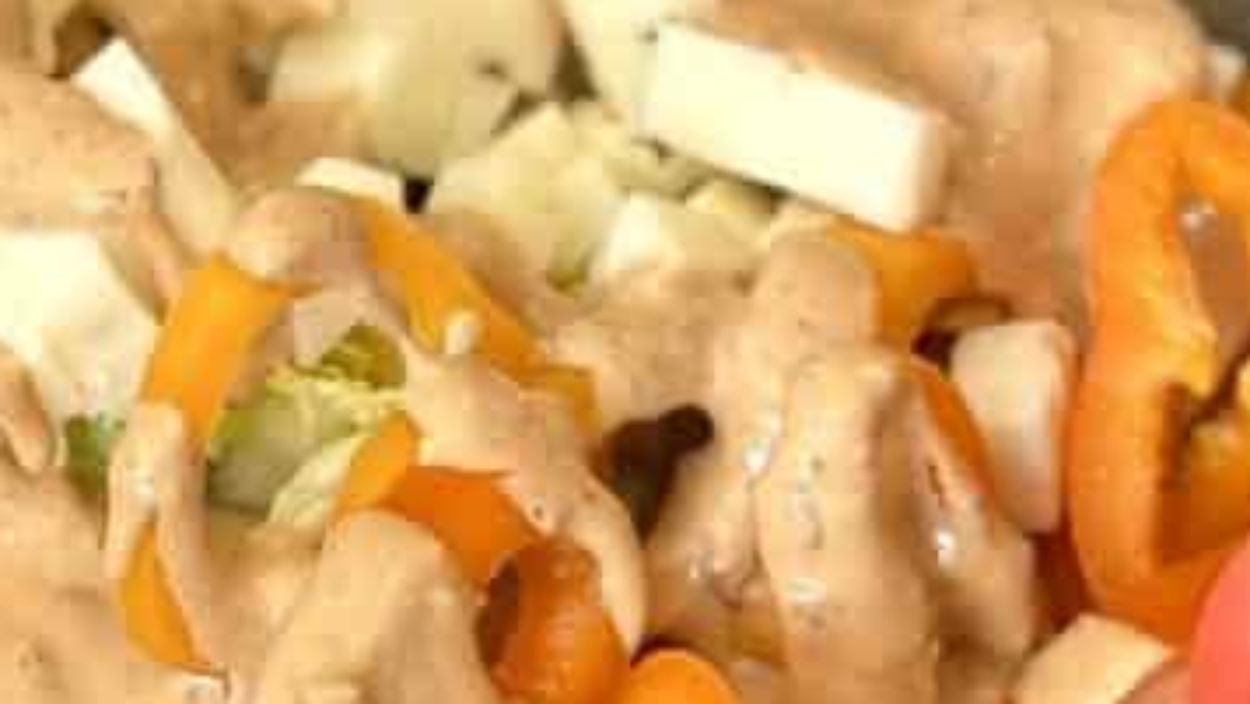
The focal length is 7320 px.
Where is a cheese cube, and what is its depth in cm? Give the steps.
Pixel: (796, 127)
Endpoints: (646, 68), (940, 183)
Size in the image = √((940 - 646)² + (183 - 68)²) = 316 px
Real size ≈ 2.6 cm
Distance from the camera = focal length · real size / size in the image = 7320 · 2.6 / 316 = 60.2 cm
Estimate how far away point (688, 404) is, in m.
0.605
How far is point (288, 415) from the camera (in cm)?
58.5
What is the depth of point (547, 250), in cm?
62.5
